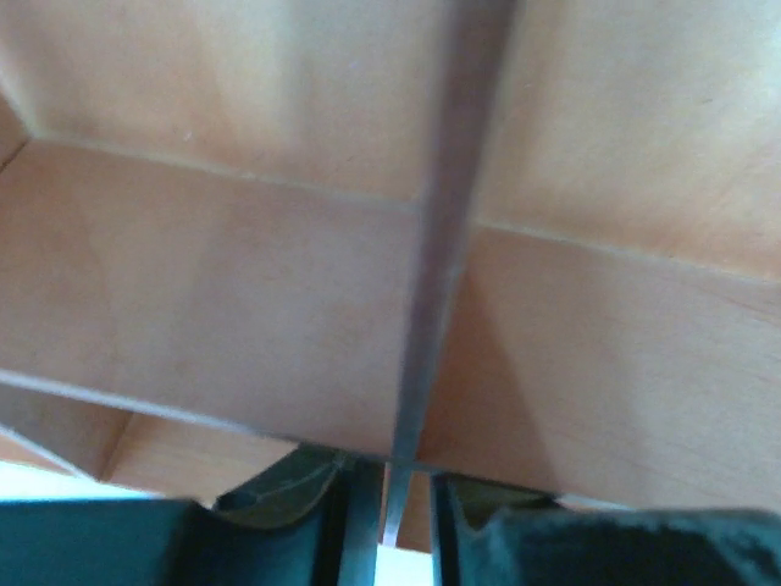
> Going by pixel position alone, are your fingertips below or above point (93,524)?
Above.
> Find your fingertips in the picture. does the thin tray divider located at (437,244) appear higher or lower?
Higher.
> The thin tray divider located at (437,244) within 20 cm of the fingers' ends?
Yes.
